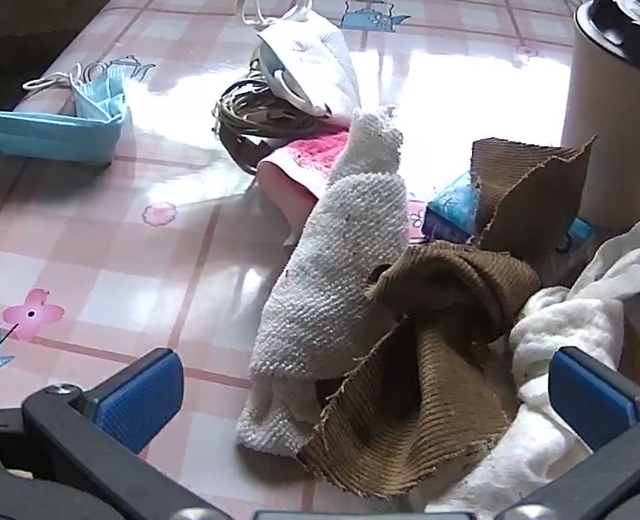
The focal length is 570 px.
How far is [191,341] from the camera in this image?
9.62 inches

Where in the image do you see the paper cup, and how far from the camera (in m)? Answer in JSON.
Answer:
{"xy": [638, 108], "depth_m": 0.223}

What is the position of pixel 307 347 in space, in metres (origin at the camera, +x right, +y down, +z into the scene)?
(-0.005, 0.032, 0.210)

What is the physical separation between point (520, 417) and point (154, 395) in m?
0.112

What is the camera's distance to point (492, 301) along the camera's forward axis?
0.196 m

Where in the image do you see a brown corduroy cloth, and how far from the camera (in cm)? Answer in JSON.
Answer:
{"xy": [432, 375], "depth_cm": 17.5}

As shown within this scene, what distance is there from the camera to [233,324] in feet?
0.824

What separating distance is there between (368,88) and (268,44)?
0.104 meters

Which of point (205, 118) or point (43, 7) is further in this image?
point (43, 7)

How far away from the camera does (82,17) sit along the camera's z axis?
114.4cm

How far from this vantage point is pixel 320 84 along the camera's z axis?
0.958 feet

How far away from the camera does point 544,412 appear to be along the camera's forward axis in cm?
16.6

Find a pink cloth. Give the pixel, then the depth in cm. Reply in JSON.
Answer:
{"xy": [313, 158], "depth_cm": 26.4}

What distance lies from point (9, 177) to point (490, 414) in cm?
30.1

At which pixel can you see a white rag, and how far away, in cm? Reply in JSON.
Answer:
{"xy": [584, 322], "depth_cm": 17.9}

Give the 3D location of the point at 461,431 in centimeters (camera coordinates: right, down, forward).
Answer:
(4.2, 5.3, 16.4)

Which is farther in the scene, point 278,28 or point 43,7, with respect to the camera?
point 43,7

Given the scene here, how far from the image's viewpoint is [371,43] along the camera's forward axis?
418mm

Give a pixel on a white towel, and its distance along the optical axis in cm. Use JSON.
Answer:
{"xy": [340, 268], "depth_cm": 21.6}

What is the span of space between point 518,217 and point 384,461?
0.112 meters

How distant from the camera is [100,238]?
0.932 ft

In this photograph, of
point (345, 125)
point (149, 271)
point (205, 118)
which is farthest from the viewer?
point (205, 118)

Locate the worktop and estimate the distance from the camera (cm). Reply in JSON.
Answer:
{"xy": [81, 253], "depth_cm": 27.6}
